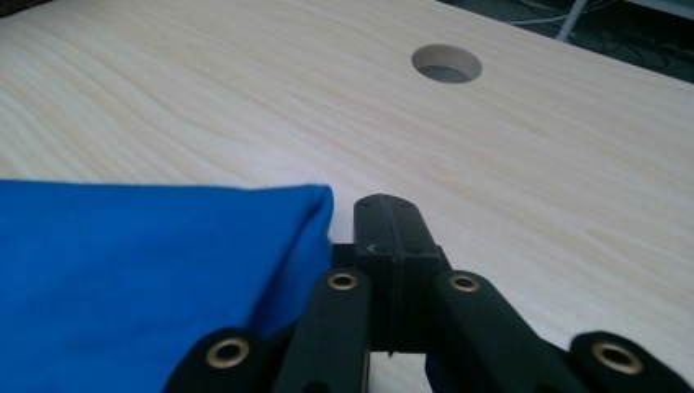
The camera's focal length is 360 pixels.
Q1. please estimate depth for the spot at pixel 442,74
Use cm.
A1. Approx. 26 centimetres.

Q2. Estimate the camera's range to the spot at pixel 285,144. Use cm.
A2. Approx. 20 centimetres.

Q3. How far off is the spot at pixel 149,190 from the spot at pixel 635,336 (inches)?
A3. Approx. 9 inches.

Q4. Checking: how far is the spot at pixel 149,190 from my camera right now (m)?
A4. Approx. 0.17 metres.

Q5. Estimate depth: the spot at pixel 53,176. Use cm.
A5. Approx. 18 centimetres.

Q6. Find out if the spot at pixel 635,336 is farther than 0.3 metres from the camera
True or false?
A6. False.

